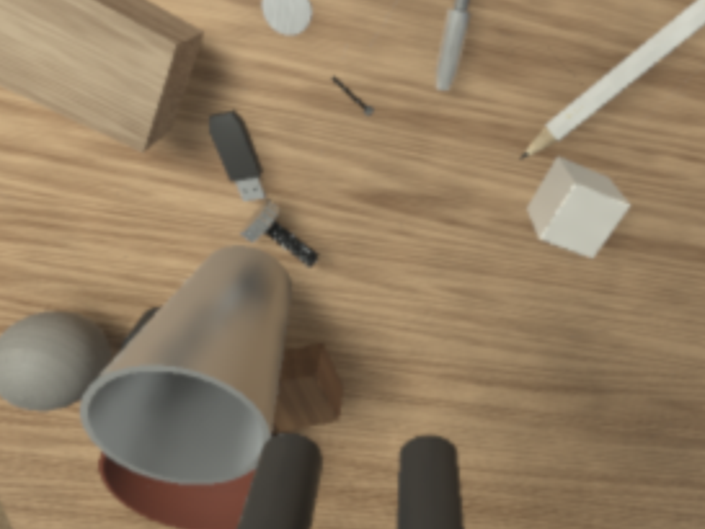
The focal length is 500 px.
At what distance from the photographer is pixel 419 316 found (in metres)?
0.310

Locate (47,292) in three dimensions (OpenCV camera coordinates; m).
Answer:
(-0.177, 0.016, 0.328)

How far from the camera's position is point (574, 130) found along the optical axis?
0.234 metres

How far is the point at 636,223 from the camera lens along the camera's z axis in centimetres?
25.7

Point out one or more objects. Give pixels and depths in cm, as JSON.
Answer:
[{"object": "cup", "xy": [215, 347], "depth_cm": 21.7}, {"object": "pencil", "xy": [657, 47], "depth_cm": 19.9}, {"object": "coin", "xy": [287, 9], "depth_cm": 21.9}, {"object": "block", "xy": [577, 207], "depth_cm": 22.1}, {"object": "bolt", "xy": [277, 233], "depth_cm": 26.9}, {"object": "plug", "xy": [458, 14], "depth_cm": 20.3}]

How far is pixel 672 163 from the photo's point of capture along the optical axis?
23.6cm

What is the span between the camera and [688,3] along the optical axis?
197 millimetres

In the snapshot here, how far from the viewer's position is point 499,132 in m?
0.239

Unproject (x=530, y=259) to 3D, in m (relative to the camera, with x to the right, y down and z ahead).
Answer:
(0.105, -0.003, 0.278)

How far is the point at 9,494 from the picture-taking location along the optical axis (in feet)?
1.499

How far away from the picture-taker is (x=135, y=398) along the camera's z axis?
25.2 centimetres

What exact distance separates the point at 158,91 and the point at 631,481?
430 mm
